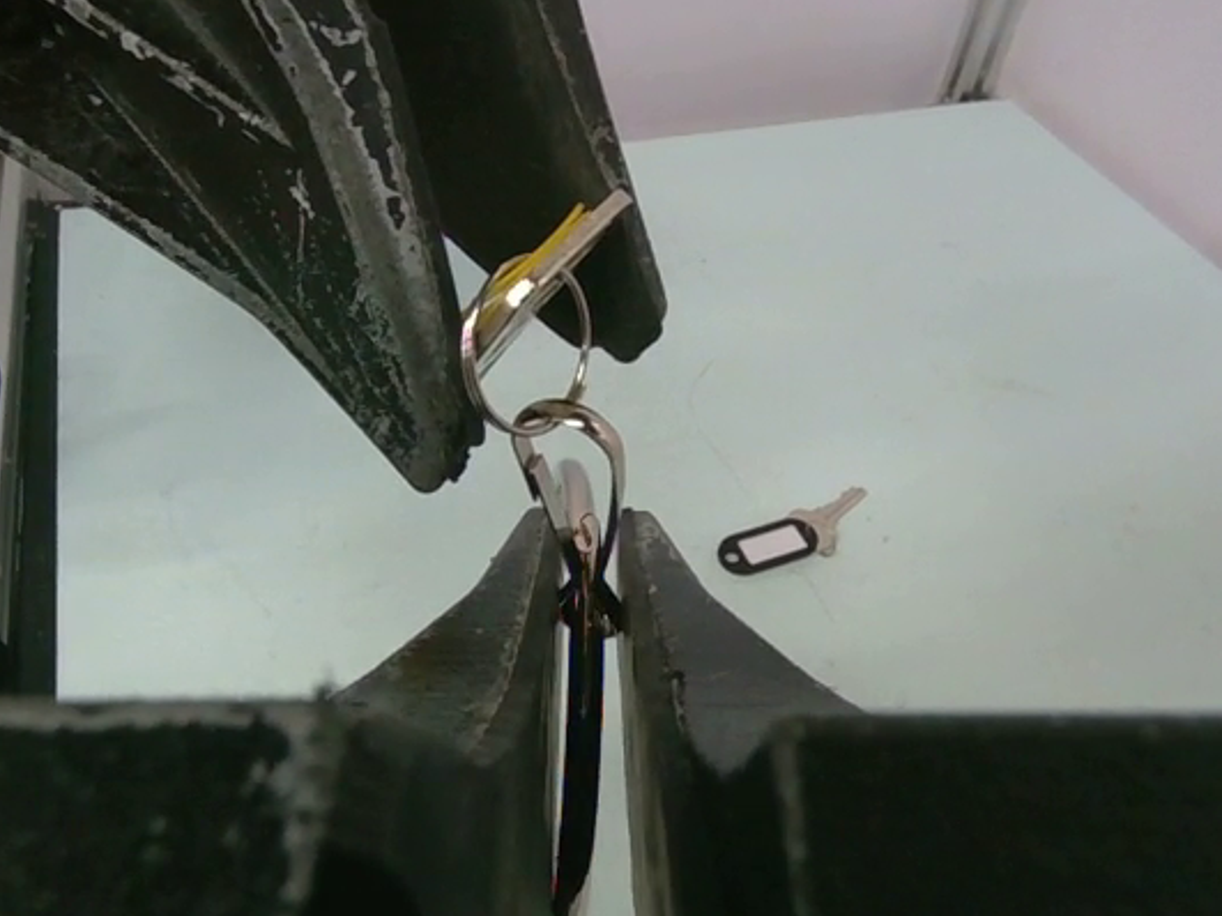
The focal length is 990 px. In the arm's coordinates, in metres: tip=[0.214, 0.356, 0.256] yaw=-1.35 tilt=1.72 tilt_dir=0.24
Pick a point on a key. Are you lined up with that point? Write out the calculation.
Key: pixel (820, 518)
Spot straight below the gripper: (591, 531)
Error right in the image ≈ 0.123 m
Error up in the image ≈ 0.216 m
Image right, in the arm's axes = (cos(yaw), sin(yaw)) = (cos(-1.35), sin(-1.35)) = (0.219, -0.976)
Image up, in the arm's axes = (-sin(yaw), cos(yaw)) = (0.976, 0.219)
Move = error right · image right + error up · image up = 0.123 · (0.219, -0.976) + 0.216 · (0.976, 0.219) = (0.238, -0.073) m
New position = tip + move = (0.214, 0.356) + (0.238, -0.073) = (0.452, 0.283) m
Length of the move = √(0.238² + (-0.073)²) = 0.249 m
Lined up (within 0.02 m)? 0.249 ≥ 0.02, so no
